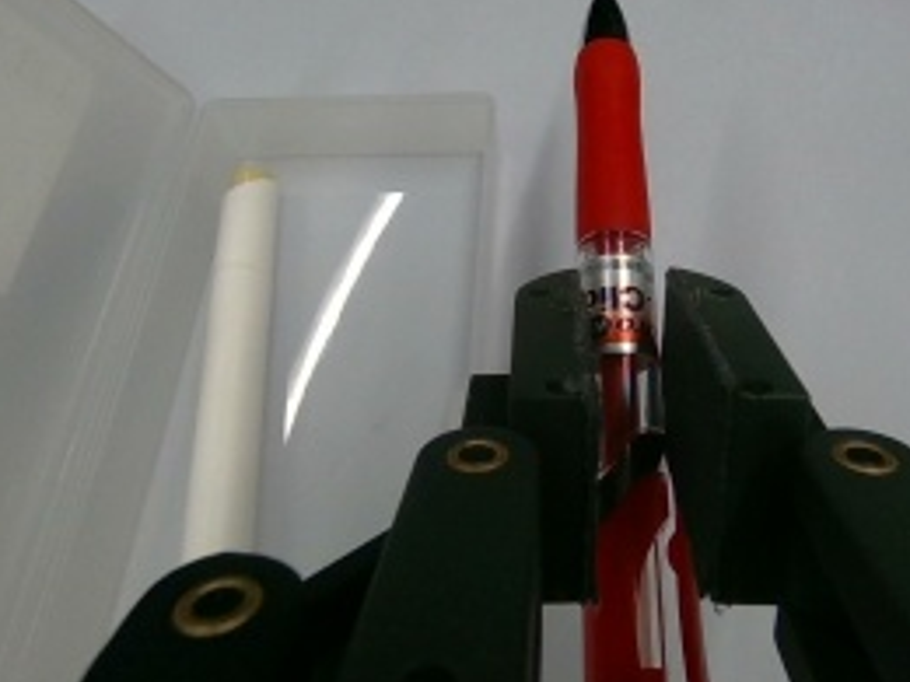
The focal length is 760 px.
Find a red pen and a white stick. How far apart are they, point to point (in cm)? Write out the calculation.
Red pen: at (624, 613), depth ≈ 8.0 cm
White stick: at (239, 309), depth ≈ 16.4 cm
Offset across the image ≈ 8.1 cm
Depth offset = 16.4 − 8.0 = 8.4 cm
Straight-line distance = √(offset across the image² + depth offset²) = √(8.1² + 8.4²) = 11.7 cm
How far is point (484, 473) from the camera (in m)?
0.07
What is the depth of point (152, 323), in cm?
17.5
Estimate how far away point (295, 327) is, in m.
0.17
